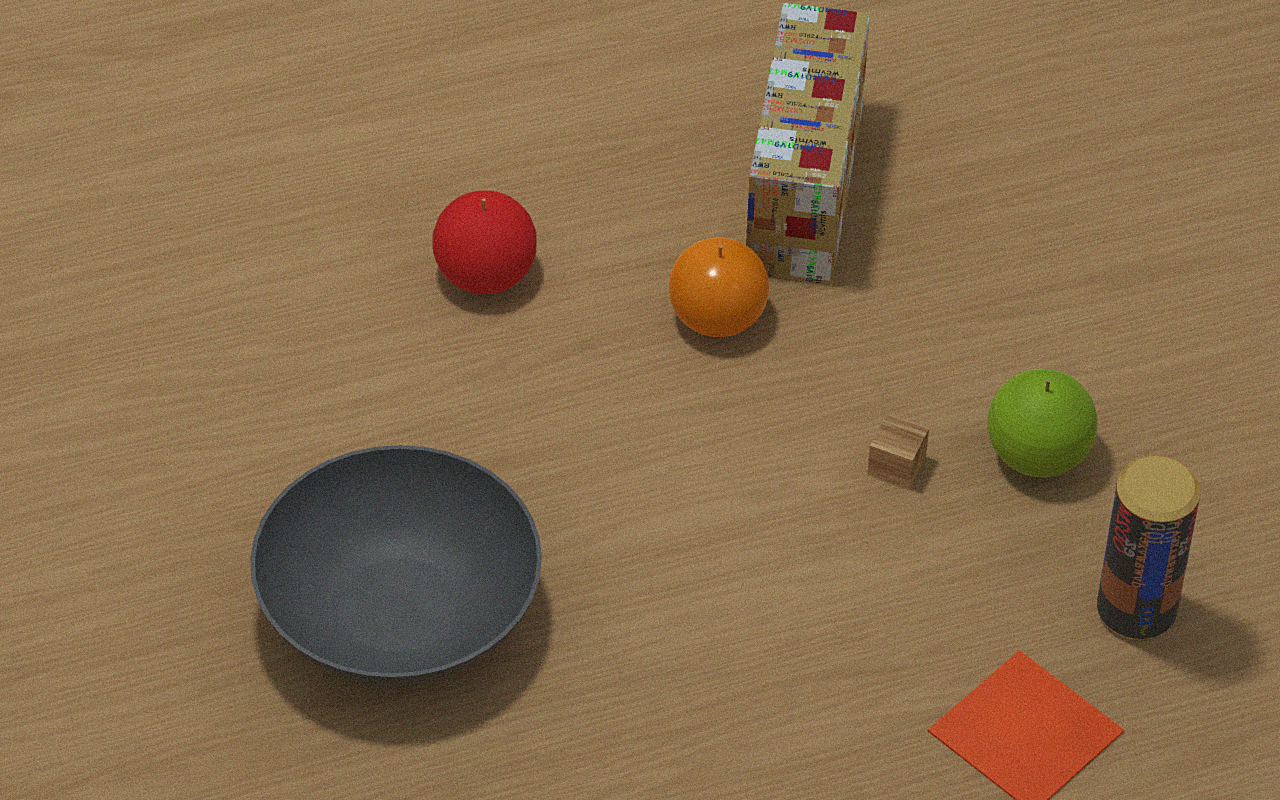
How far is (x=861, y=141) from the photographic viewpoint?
2922 millimetres

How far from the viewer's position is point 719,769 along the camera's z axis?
8.431ft

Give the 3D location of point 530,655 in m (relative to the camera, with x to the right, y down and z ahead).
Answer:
(-0.071, 0.167, 2.625)

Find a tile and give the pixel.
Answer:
(1025, 730)

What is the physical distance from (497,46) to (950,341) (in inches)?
16.87

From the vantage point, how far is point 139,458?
2.726m

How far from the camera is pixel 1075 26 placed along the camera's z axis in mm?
3000

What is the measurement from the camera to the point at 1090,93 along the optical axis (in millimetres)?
2956

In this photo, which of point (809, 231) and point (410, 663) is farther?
point (809, 231)

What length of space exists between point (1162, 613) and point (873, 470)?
8.97 inches

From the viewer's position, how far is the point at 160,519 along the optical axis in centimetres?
269.3

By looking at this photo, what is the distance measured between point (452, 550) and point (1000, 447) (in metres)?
0.373

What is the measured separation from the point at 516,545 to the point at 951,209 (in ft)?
1.478

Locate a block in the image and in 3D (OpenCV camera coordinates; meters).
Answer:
(898, 451), at (0.173, 0.035, 2.699)

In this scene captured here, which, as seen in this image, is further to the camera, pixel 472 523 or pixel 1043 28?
pixel 1043 28

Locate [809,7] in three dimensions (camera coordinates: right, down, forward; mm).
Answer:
(121, -279, 2865)

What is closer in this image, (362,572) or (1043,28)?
(362,572)

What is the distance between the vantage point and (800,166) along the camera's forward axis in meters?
2.766

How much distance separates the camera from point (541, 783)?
2561 millimetres
